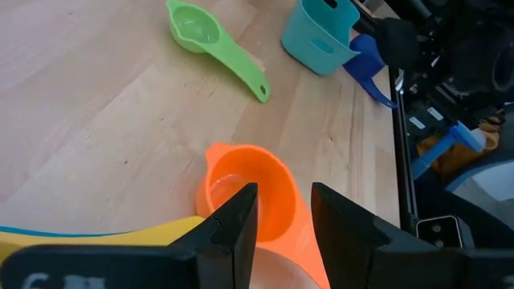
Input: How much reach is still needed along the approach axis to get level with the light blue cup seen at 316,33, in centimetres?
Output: 25.5 centimetres
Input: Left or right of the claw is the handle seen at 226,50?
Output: Left
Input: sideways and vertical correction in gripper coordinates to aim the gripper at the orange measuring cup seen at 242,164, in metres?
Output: Left 0.024 metres, down 0.027 metres
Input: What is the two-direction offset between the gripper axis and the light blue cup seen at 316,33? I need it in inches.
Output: Right 2.4 inches, up 3.1 inches
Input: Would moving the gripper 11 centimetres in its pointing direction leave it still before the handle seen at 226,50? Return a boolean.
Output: True
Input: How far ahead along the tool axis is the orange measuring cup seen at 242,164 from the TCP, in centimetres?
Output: 9.0 centimetres
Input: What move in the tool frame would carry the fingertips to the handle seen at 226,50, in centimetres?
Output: Left 4.5 centimetres, up 5.7 centimetres, forward 18.6 centimetres
